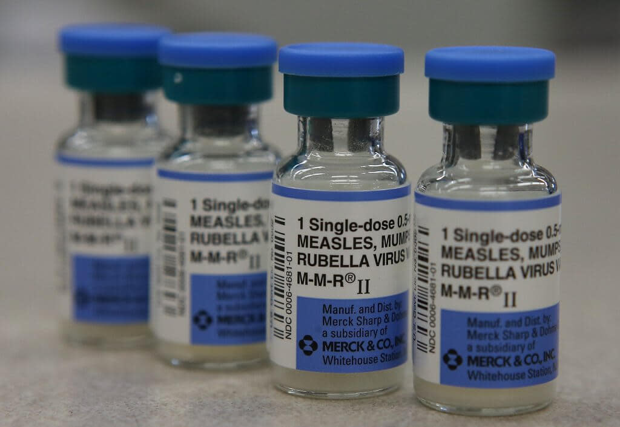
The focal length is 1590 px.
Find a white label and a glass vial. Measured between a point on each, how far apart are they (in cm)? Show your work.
White label: pixel (487, 291), depth ≈ 17.5 cm
Glass vial: pixel (487, 237), depth ≈ 17.4 cm
Difference across the image ≈ 0.6 cm
Depth difference = 17.5 - 17.4 = 0.1 cm
Distance = sqrt(difference across the image^2 + depth difference^2) = sqrt(0.6^2 + 0.1^2) = 0.6 cm
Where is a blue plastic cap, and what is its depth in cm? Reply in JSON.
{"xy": [490, 65], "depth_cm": 17.1}
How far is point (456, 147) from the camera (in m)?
0.18
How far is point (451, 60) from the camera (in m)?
0.17
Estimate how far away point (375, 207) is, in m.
0.18
